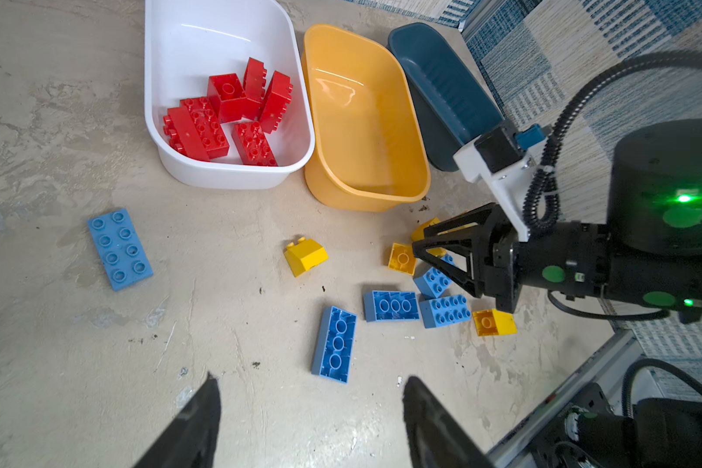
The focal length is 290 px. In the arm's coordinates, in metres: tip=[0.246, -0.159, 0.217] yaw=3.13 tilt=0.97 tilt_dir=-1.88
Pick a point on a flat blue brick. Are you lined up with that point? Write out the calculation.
Flat blue brick: pixel (119, 250)
Going straight down, the gripper lands at: (219, 378)
Error right in the picture ≈ -0.098 m
Error up in the picture ≈ 0.097 m
Picture right, in the arm's axes = (cos(yaw), sin(yaw)) = (cos(3.13), sin(3.13)) = (-1.000, 0.012)
Picture up, in the arm's axes = (-sin(yaw), cos(yaw)) = (-0.012, -1.000)
Move = error right · picture right + error up · picture up = -0.098 · (-1.000, 0.012) + 0.097 · (-0.012, -1.000) = (0.097, -0.098) m
New position = tip + move = (0.246, -0.159) + (0.097, -0.098) = (0.343, -0.257) m
Distance to move = √(0.097² + (-0.098)²) = 0.138 m
Lined up (within 0.02 m)? 0.138 ≥ 0.02, so no
